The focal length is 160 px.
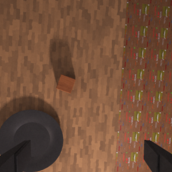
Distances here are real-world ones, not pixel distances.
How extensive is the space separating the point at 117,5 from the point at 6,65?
0.356 meters

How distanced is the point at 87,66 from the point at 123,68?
902 millimetres

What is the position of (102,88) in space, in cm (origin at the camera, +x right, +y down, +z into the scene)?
(4.8, 0.7, 46.0)

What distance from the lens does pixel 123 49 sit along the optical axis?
1.505 ft

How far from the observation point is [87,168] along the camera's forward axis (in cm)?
46.9

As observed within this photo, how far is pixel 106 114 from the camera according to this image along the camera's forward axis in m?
0.465

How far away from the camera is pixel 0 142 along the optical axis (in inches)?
17.09

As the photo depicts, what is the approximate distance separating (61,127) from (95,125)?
0.329 feet

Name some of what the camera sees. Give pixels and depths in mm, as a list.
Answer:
- cube [66,83]: 412 mm
- plate [35,131]: 449 mm

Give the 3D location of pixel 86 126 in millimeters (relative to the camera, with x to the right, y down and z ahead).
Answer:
(3, 120, 463)

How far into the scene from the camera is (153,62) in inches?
51.62

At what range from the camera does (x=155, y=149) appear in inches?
4.59

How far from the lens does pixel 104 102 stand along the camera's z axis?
0.462 m

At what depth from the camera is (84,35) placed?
0.449 m
